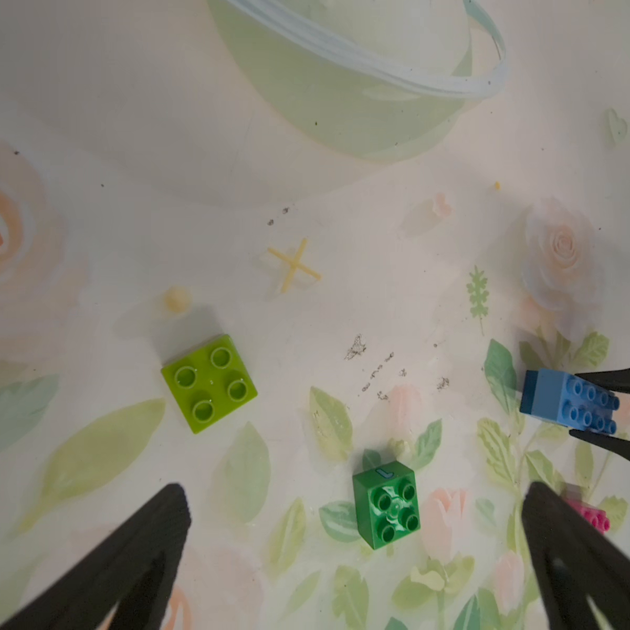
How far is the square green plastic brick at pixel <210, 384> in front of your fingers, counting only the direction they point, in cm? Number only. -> 6.7
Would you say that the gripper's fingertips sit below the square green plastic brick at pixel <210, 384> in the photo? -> yes
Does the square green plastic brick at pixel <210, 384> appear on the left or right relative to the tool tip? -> left
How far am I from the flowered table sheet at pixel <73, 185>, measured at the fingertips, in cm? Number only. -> 17.8
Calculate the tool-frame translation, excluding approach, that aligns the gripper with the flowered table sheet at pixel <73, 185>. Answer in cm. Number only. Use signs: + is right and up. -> -13.0, 6.1
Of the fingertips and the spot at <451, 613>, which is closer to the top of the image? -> the fingertips
